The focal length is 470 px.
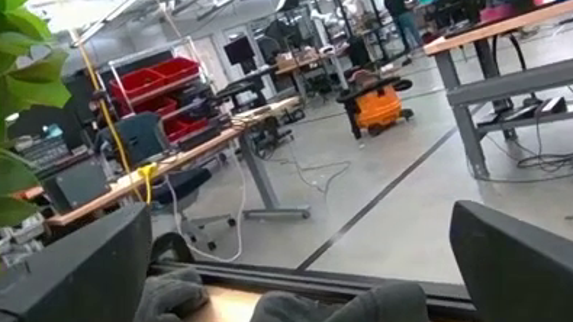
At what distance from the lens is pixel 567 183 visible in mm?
2345

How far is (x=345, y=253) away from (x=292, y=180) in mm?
1702

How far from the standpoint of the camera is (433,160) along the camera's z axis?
341.9 cm

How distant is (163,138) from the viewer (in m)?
3.60

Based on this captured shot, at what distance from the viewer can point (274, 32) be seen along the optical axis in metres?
5.80

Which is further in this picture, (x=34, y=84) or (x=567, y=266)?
(x=34, y=84)

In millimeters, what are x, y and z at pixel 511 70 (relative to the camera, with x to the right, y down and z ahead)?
(1308, -534, 2795)

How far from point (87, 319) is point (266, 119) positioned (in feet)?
10.25

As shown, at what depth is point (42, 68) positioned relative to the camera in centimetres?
24.4

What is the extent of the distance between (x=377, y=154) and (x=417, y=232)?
62.17 inches

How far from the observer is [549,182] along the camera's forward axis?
7.948 feet

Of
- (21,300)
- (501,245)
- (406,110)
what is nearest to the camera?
(21,300)

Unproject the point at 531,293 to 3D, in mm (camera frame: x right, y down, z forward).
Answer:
(41, 22, 83)

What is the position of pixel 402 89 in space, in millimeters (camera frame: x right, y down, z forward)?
(1223, -771, 5041)

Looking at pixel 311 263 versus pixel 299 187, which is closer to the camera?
pixel 311 263

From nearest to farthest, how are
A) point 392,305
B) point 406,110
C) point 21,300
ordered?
point 21,300 < point 392,305 < point 406,110

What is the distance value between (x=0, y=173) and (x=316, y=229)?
113.50 inches

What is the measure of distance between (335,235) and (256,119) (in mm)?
915

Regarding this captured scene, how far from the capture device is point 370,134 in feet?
15.54

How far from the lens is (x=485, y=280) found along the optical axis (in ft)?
0.31

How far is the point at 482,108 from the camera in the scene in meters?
2.93

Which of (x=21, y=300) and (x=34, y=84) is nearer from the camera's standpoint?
(x=21, y=300)

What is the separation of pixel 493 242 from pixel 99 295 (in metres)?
0.07
